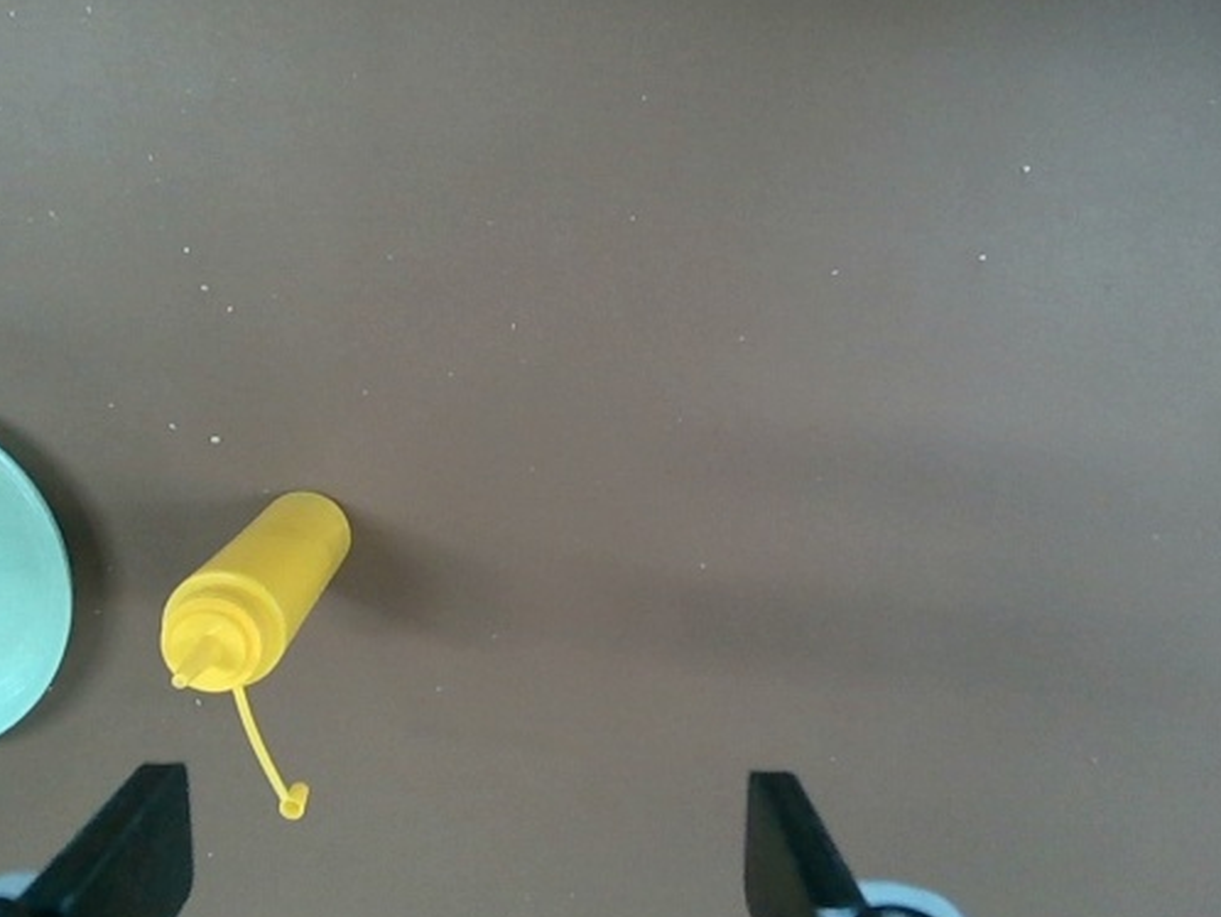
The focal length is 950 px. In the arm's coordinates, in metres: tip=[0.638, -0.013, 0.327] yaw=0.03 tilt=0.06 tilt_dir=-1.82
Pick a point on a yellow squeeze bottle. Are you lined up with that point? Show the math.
Yellow squeeze bottle: pixel (231, 619)
Spot straight below the gripper: (524, 448)
Offset right in the image ≈ -0.106 m
Offset up in the image ≈ -0.037 m
Image right, in the arm's axes = (cos(yaw), sin(yaw)) = (cos(0.03), sin(0.03)) = (1.000, 0.030)
Image up, in the arm's axes = (-sin(yaw), cos(yaw)) = (-0.030, 1.000)
Move = offset right × image right + offset up × image up = -0.106 × (1.000, 0.030) + (-0.037) × (-0.030, 1.000) = (-0.105, -0.040) m
New position = tip + move = (0.638, -0.013) + (-0.105, -0.040) = (0.533, -0.053) m
Distance to move = √((-0.105)² + (-0.040)²) = 0.112 m
Lined up (within 0.02 m)? 0.112 ≥ 0.02, so no
